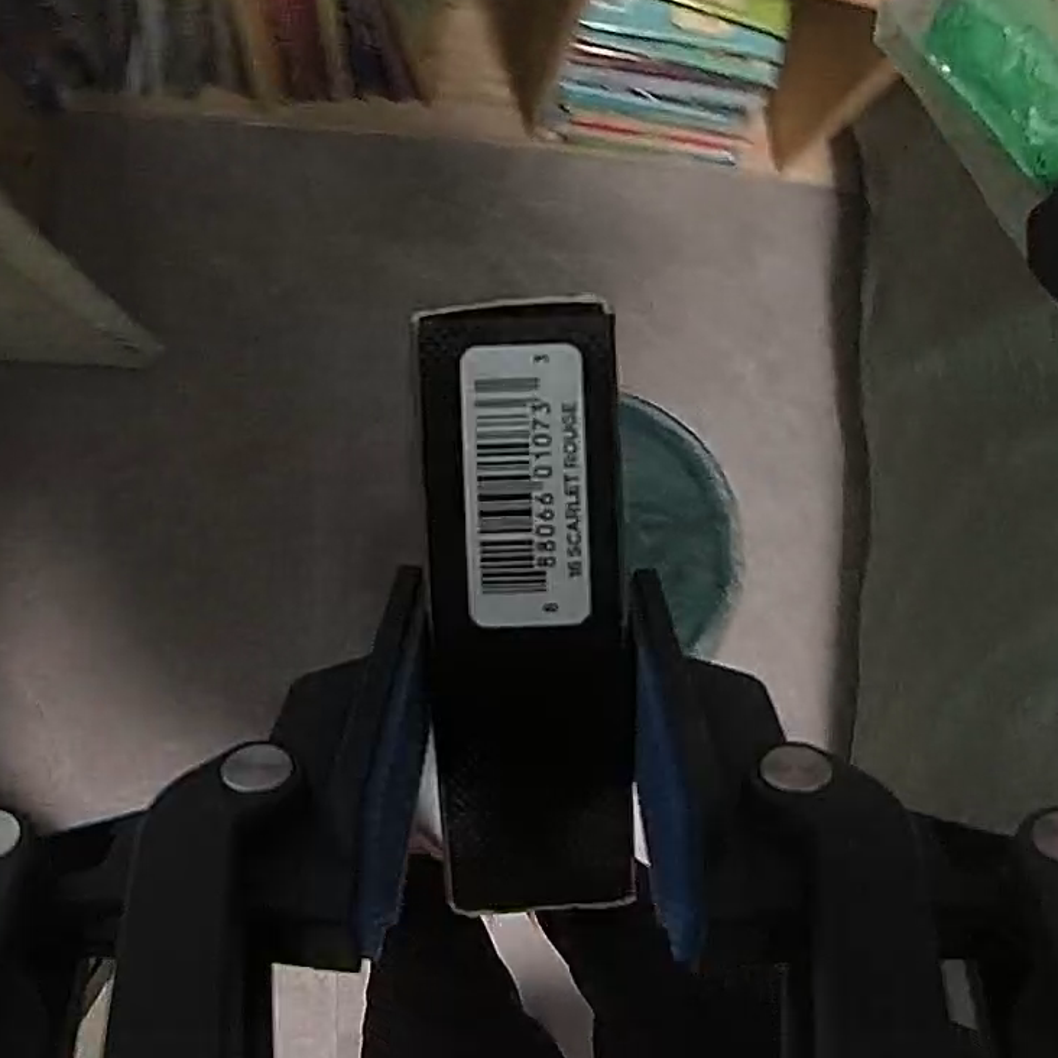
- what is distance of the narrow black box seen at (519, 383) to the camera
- Looks like 10.4 cm.
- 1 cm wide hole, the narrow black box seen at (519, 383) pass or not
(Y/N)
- N
